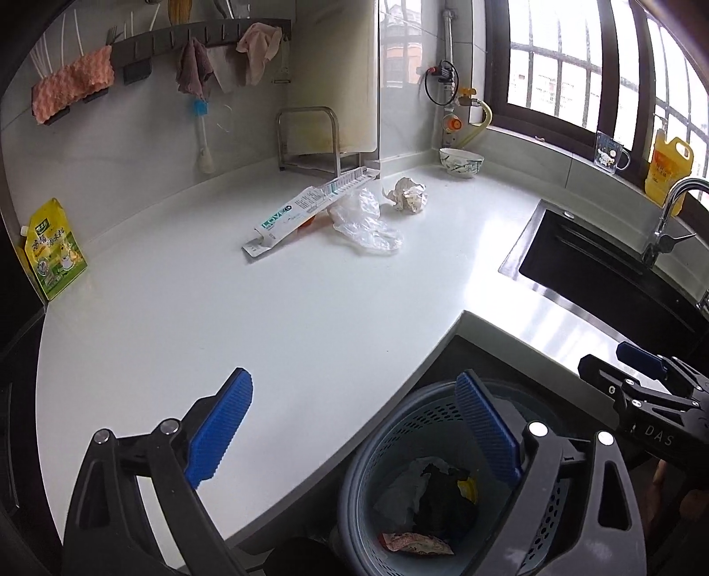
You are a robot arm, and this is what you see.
Relative to the camera, is the spot at pixel (323,70) farther off than the spot at pixel (556,188)?
a. No
b. Yes
a.
The spot at pixel (348,164) and the spot at pixel (203,87): which one is nearer to the camera?
a. the spot at pixel (348,164)
b. the spot at pixel (203,87)
b.
Please compare the spot at pixel (298,286) and the spot at pixel (345,362) and say which is nearer to the camera.
a. the spot at pixel (345,362)
b. the spot at pixel (298,286)
a.
Check: the spot at pixel (208,399) nearer than 20 cm to camera?
a. Yes
b. No
a.
How far is the spot at pixel (323,70) located from the spot at pixel (348,164)?
a. 40.8 cm
b. 23.2 cm
c. 13.2 cm
d. 7.5 cm
b.
If you stretched a string from the spot at pixel (556,188) straight to the spot at pixel (203,87), how long would it be?
a. 58.9 cm
b. 184.6 cm
c. 86.2 cm
d. 126.2 cm
c.
